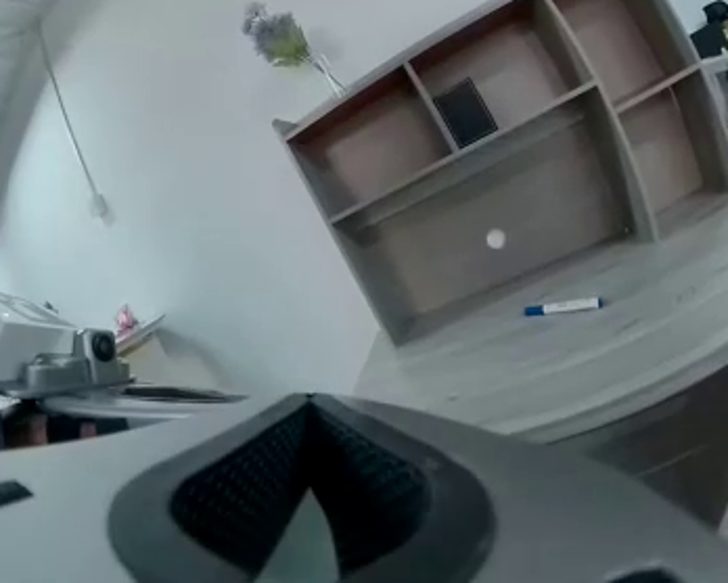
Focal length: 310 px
closer to camera: the pen at (561, 308) or the spot at pixel (427, 155)? Use a full sentence. The nearer to the camera, of the pen at (561, 308) and the spot at pixel (427, 155), is the pen at (561, 308).
closer to camera: the spot at pixel (339, 364) or the spot at pixel (578, 109)? Use a full sentence. The nearer to the camera, of the spot at pixel (339, 364) and the spot at pixel (578, 109), is the spot at pixel (578, 109).
closer to camera: the spot at pixel (137, 289) or the spot at pixel (467, 136)? Use a full sentence. The nearer to the camera, of the spot at pixel (137, 289) and the spot at pixel (467, 136), is the spot at pixel (467, 136).
What's the spatial distance between the pen at (561, 308) and the spot at pixel (339, 364)? Reply in plain English. Straight-line distance, the pen at (561, 308) to the spot at pixel (339, 364): 555 millimetres.
